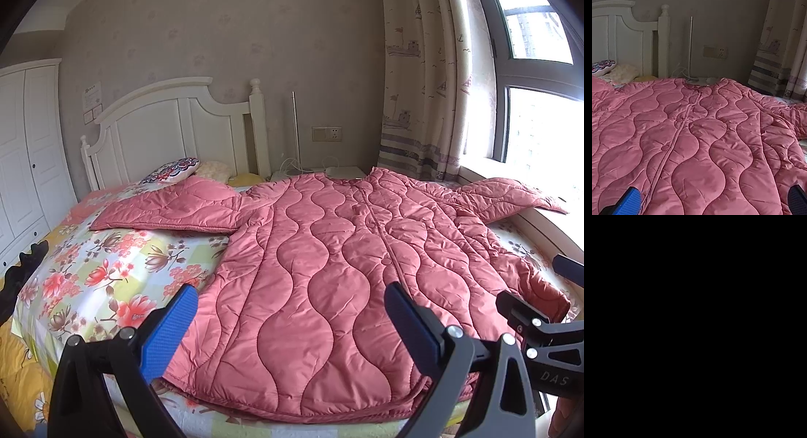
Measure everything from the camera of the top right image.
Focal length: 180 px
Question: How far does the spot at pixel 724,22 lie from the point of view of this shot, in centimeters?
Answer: 111.2 centimeters.

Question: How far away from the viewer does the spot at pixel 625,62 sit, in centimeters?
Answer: 126.0 centimeters.

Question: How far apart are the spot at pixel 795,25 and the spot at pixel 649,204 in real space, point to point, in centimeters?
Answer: 80.2 centimeters.

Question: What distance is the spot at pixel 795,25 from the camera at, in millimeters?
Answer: 622 millimeters.

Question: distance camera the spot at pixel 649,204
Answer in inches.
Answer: 7.1 inches.

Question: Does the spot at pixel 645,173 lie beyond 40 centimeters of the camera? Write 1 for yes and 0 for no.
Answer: 0

